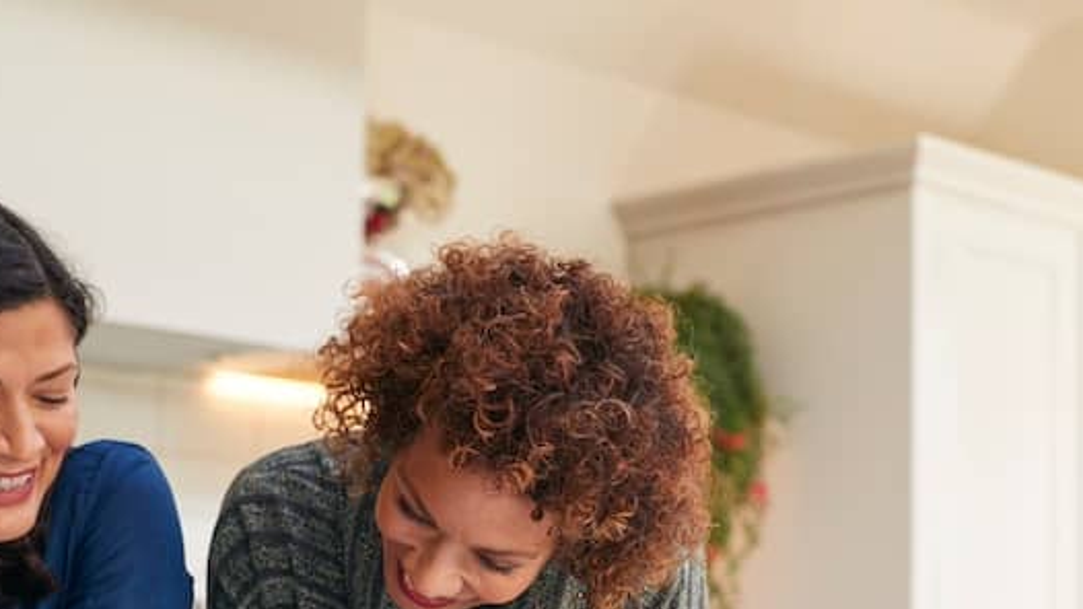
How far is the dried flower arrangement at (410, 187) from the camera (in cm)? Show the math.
Opposite edges: (378, 117), (378, 240)
Physical size ≈ 21.6 cm
Size in the image = 240 - 117 = 123 px
Focal length ≈ 2300 px
Distance from the camera = focal length * physical size / size in the image = 2300 * 21.6 / 123 = 403.9 cm
